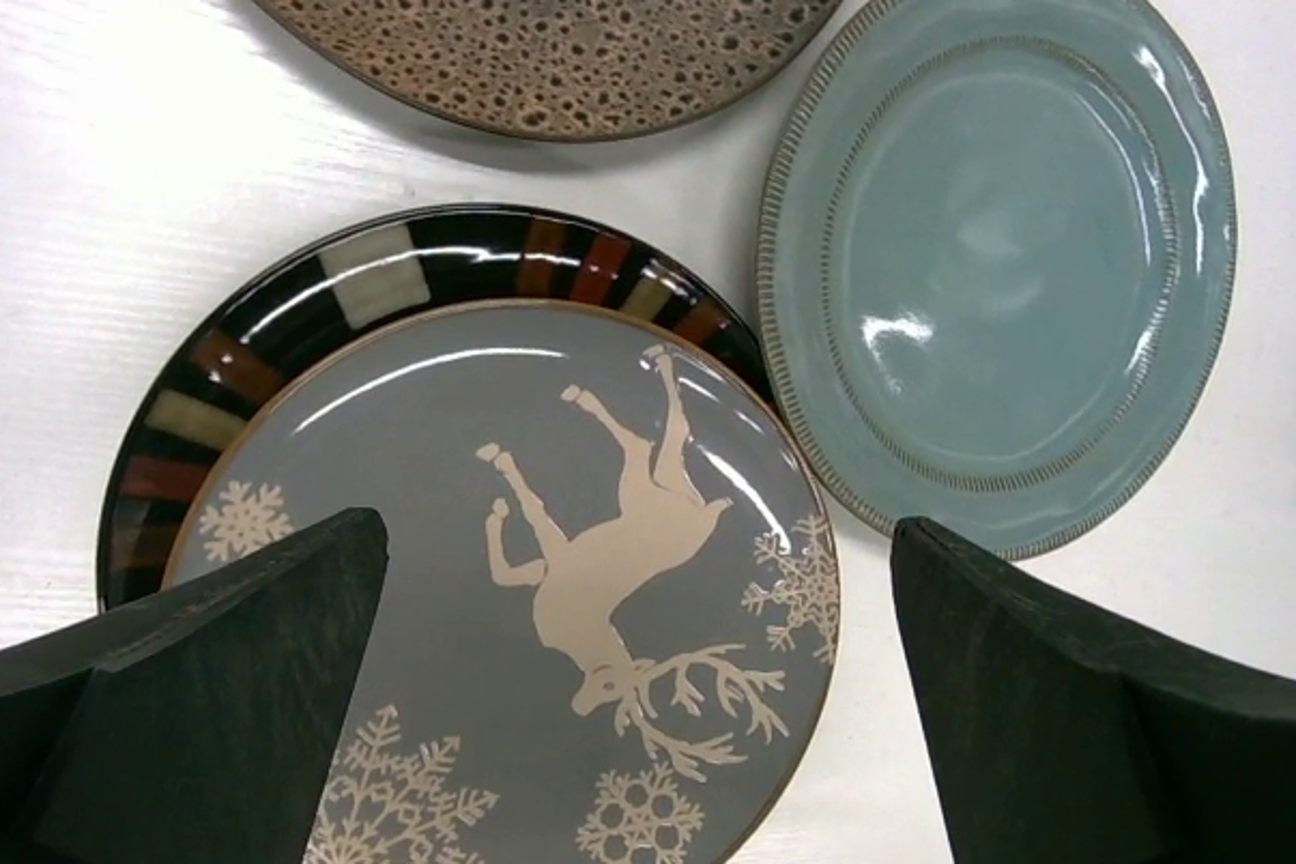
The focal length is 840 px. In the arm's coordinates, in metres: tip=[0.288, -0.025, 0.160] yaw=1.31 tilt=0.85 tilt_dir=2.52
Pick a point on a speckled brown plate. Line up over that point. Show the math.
Speckled brown plate: at (531, 22)
Spot straight below the gripper: (498, 450)
Offset right in the image ≈ 0.013 m
Offset up in the image ≈ 0.134 m
Image right, in the arm's axes = (cos(yaw), sin(yaw)) = (cos(1.31), sin(1.31)) = (0.258, 0.966)
Image up, in the arm's axes = (-sin(yaw), cos(yaw)) = (-0.966, 0.258)
Move = offset right × image right + offset up × image up = 0.013 × (0.258, 0.966) + 0.134 × (-0.966, 0.258) = (-0.126, 0.047) m
New position = tip + move = (0.288, -0.025) + (-0.126, 0.047) = (0.162, 0.022) m
Distance to move = √((-0.126)² + 0.047²) = 0.134 m
Already lined up (within 0.02 m)? 0.134 ≥ 0.02, so no
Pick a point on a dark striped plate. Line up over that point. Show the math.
Dark striped plate: at (387, 269)
Spot straight below the gripper: (498, 450)
Offset right in the image ≈ -0.032 m
Offset up in the image ≈ 0.056 m
Image right, in the arm's axes = (cos(yaw), sin(yaw)) = (cos(1.31), sin(1.31)) = (0.258, 0.966)
Image up, in the arm's axes = (-sin(yaw), cos(yaw)) = (-0.966, 0.258)
Move = offset right × image right + offset up × image up = -0.032 × (0.258, 0.966) + 0.056 × (-0.966, 0.258) = (-0.062, -0.016) m
New position = tip + move = (0.288, -0.025) + (-0.062, -0.016) = (0.226, -0.041) m
Distance to move = √((-0.062)² + (-0.016)²) = 0.064 m
Already lined up (within 0.02 m)? 0.064 ≥ 0.02, so no
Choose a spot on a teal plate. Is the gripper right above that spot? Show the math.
Teal plate: at (1000, 222)
Spot straight below the gripper: (498, 450)
Offset right in the image ≈ 0.192 m
Offset up in the image ≈ 0.081 m
Image right, in the arm's axes = (cos(yaw), sin(yaw)) = (cos(1.31), sin(1.31)) = (0.258, 0.966)
Image up, in the arm's axes = (-sin(yaw), cos(yaw)) = (-0.966, 0.258)
Move = offset right × image right + offset up × image up = 0.192 × (0.258, 0.966) + 0.081 × (-0.966, 0.258) = (-0.029, 0.206) m
New position = tip + move = (0.288, -0.025) + (-0.029, 0.206) = (0.259, 0.181) m
Distance to move = √((-0.029)² + 0.206²) = 0.208 m
Lined up (within 0.02 m)? 0.208 ≥ 0.02, so no
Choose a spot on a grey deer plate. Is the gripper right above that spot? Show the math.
Grey deer plate: at (598, 663)
Spot straight below the gripper: (498, 450)
Offset right in the image ≈ 0.032 m
Offset up in the image ≈ -0.073 m
Image right, in the arm's axes = (cos(yaw), sin(yaw)) = (cos(1.31), sin(1.31)) = (0.258, 0.966)
Image up, in the arm's axes = (-sin(yaw), cos(yaw)) = (-0.966, 0.258)
Move = offset right × image right + offset up × image up = 0.032 × (0.258, 0.966) + (-0.073) × (-0.966, 0.258) = (0.079, 0.012) m
New position = tip + move = (0.288, -0.025) + (0.079, 0.012) = (0.367, -0.013) m
Distance to move = √(0.079² + 0.012²) = 0.080 m
Lined up (within 0.02 m)? 0.080 ≥ 0.02, so no
